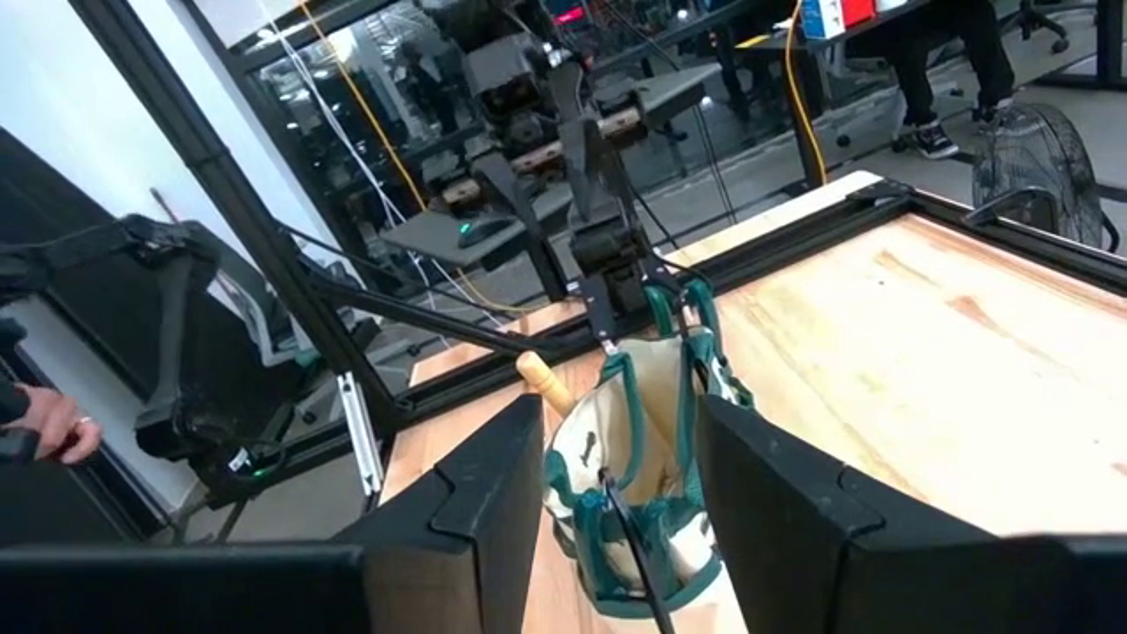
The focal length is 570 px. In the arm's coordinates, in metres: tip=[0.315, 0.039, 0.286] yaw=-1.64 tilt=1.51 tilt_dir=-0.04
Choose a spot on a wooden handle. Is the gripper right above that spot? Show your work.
Wooden handle: at (541, 379)
Spot straight below the gripper: below the image
Error right in the image: about -0.093 m
Error up in the image: about 0.259 m
Image right, in the arm's axes = (cos(yaw), sin(yaw)) = (cos(-1.64), sin(-1.64)) = (-0.069, -0.998)
Image up, in the arm's axes = (-sin(yaw), cos(yaw)) = (0.998, -0.069)
Move = error right * image right + error up * image up = -0.093 * (-0.069, -0.998) + 0.259 * (0.998, -0.069) = (0.265, 0.075) m
Goal = tip + move = (0.315, 0.039) + (0.265, 0.075) = (0.580, 0.114) m
Length of the move = sqrt(0.265^2 + 0.075^2) = 0.275 m
Lined up (within 0.02 m)? 0.275 >= 0.02, so no
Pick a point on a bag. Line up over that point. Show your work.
Bag: at (620, 448)
Spot straight below the gripper: below the image
Error right in the image: about -0.055 m
Error up in the image: about 0.213 m
Image right, in the arm's axes = (cos(yaw), sin(yaw)) = (cos(-1.64), sin(-1.64)) = (-0.069, -0.998)
Image up, in the arm's axes = (-sin(yaw), cos(yaw)) = (0.998, -0.069)
Move = error right * image right + error up * image up = -0.055 * (-0.069, -0.998) + 0.213 * (0.998, -0.069) = (0.216, 0.040) m
Goal = tip + move = (0.315, 0.039) + (0.216, 0.040) = (0.531, 0.079) m
Length of the move = sqrt(0.216^2 + 0.040^2) = 0.220 m
Lined up to begin with (within 0.02 m)? 0.220 >= 0.02, so no
